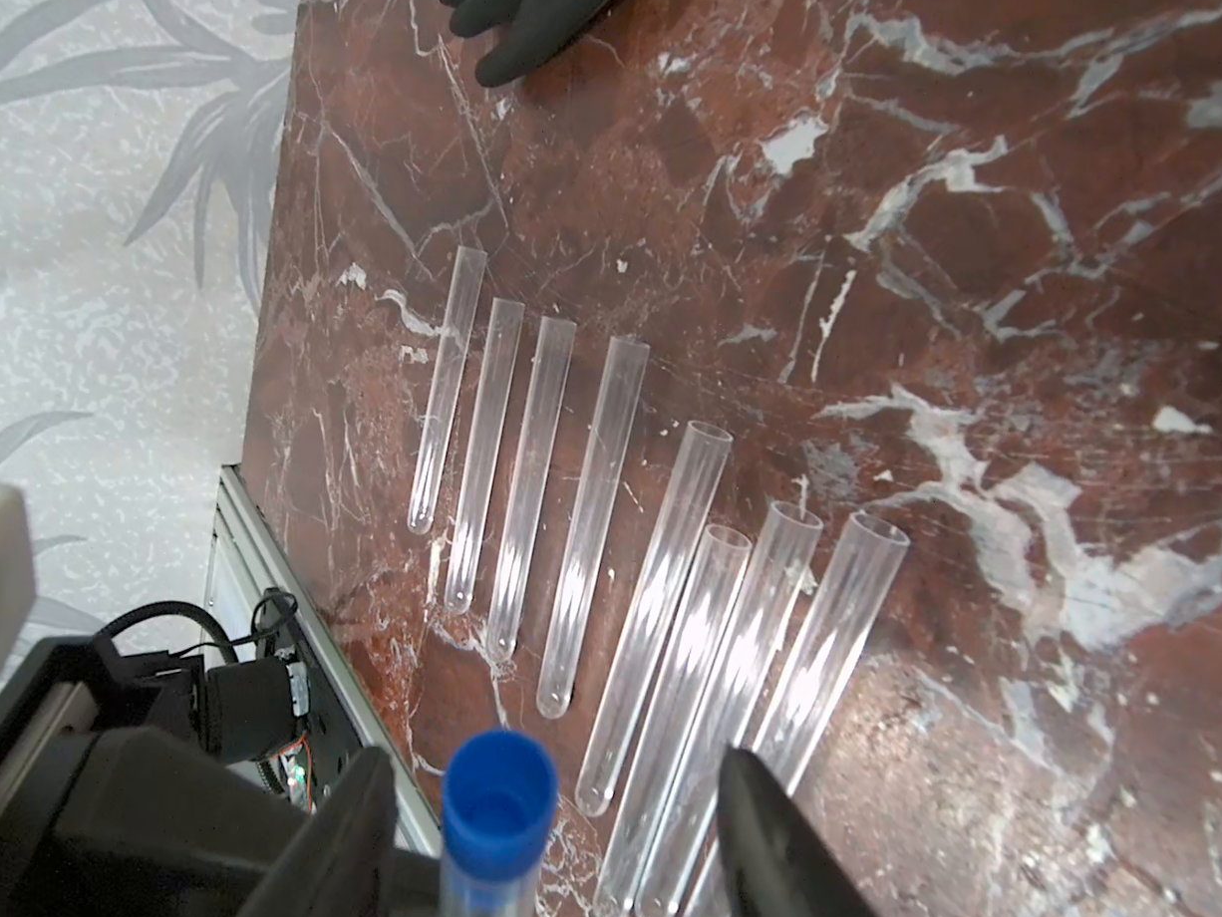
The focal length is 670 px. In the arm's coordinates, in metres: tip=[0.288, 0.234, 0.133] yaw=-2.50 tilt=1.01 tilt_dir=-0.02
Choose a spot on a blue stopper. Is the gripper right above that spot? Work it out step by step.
Blue stopper: at (500, 799)
Going straight down, the gripper lands at: (553, 775)
Gap right in the picture ≈ -0.001 m
Gap up in the picture ≈ -0.002 m
Picture right, in the arm's axes = (cos(yaw), sin(yaw)) = (cos(-2.50), sin(-2.50)) = (-0.801, -0.598)
Picture up, in the arm's axes = (-sin(yaw), cos(yaw)) = (0.598, -0.801)
Move = gap right × picture right + gap up × picture up = -0.001 × (-0.801, -0.598) + (-0.002) × (0.598, -0.801) = (0.000, 0.002) m
Goal = tip + move = (0.288, 0.234) + (0.000, 0.002) = (0.288, 0.236) m
Length of the move = √(0.000² + 0.002²) = 0.002 m
Lined up (within 0.02 m)? 0.002 < 0.02, so yes
